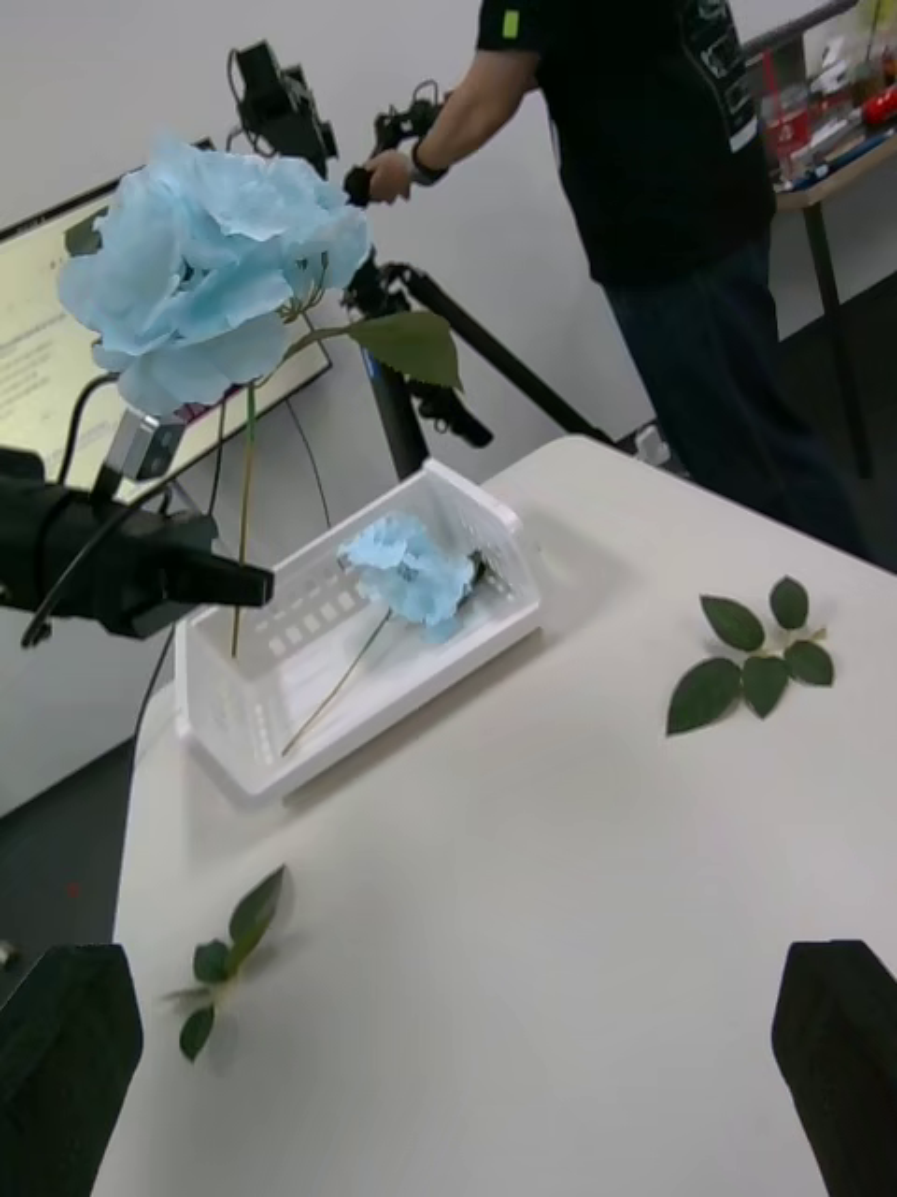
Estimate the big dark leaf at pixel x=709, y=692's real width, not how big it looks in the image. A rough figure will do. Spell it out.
four centimetres
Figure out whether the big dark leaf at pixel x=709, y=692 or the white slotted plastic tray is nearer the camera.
the big dark leaf
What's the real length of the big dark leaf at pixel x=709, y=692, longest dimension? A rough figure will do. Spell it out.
seven centimetres
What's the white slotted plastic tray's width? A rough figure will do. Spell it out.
thirty-six centimetres
